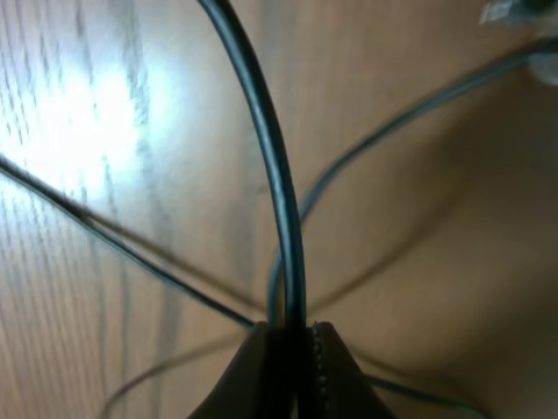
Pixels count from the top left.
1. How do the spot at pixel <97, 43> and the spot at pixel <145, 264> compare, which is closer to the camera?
spot at pixel <97, 43>
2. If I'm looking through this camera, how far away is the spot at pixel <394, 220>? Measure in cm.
18.4
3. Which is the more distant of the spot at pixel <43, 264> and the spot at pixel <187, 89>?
spot at pixel <43, 264>
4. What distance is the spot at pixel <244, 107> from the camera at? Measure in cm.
16.6
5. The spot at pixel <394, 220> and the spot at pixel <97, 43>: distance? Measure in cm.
15.4
